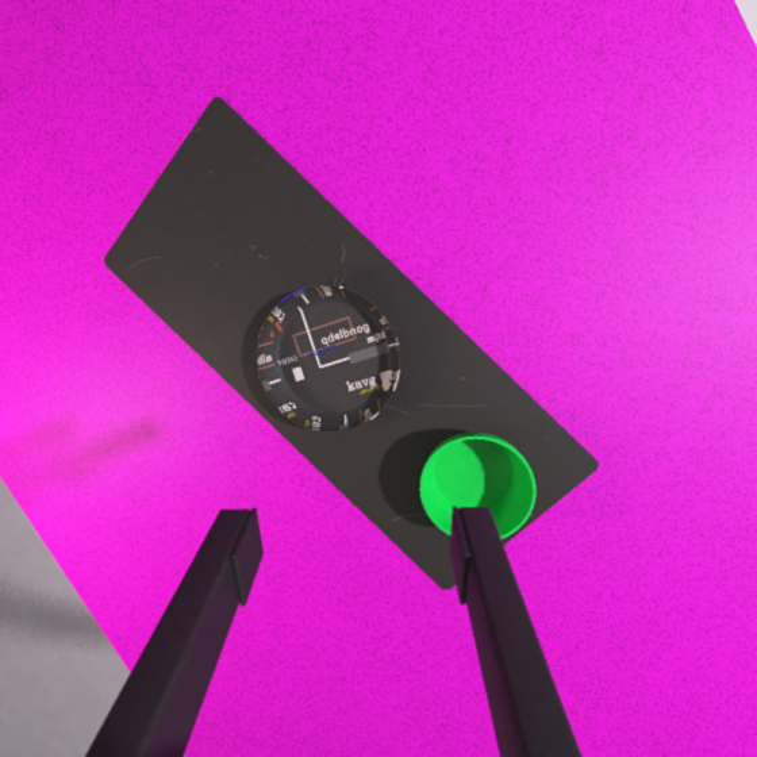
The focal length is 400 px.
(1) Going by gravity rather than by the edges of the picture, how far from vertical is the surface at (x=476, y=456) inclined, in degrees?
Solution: 90 deg
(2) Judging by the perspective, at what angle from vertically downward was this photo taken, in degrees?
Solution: 13 deg
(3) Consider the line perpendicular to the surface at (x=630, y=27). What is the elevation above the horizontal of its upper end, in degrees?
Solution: 90 deg
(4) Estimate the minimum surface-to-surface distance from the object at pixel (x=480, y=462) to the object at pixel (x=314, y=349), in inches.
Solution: 2.5 inches
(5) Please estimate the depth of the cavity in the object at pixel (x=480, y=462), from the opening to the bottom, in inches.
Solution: 1.6 inches
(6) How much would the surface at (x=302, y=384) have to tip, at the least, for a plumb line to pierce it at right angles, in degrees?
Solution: 0 deg
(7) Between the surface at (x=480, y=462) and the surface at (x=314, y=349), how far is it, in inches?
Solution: 8.1 inches
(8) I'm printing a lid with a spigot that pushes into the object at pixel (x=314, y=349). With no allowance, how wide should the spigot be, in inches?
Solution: 5.6 inches
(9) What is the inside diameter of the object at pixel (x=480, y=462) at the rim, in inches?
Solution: 3.9 inches
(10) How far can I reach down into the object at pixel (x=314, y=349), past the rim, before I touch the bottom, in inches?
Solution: 0.9 inches
